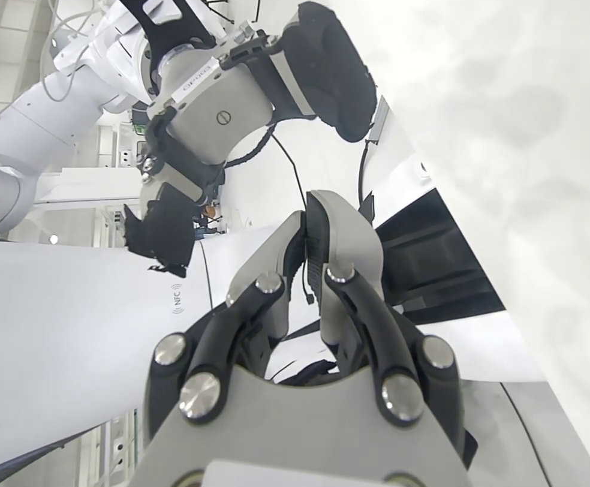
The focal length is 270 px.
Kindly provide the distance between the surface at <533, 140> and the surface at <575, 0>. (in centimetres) I'd say 10.6cm.
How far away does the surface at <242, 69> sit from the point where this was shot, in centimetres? Somewhere near 13.4cm.
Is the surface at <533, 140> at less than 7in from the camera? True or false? False
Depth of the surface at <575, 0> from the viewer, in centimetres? The depth is 17.2cm.
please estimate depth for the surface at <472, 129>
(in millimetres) Maybe 262mm.
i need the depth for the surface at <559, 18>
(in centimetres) Its depth is about 18.3cm.
